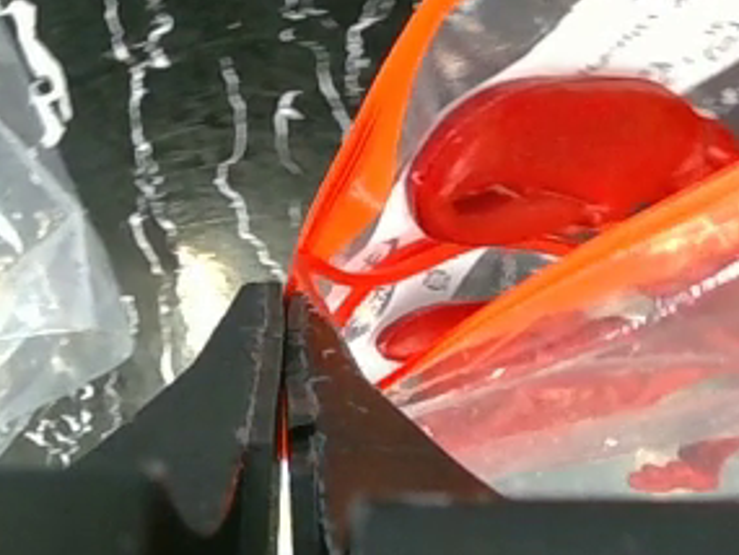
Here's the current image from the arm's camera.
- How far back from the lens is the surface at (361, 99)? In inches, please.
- Roughly 13.4 inches from the viewpoint.
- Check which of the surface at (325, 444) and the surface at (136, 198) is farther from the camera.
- I think the surface at (136, 198).
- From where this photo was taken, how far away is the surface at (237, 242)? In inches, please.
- Somewhere near 13.7 inches.
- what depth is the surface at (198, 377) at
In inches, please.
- About 4.4 inches.
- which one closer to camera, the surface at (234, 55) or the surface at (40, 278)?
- Closer: the surface at (40, 278)
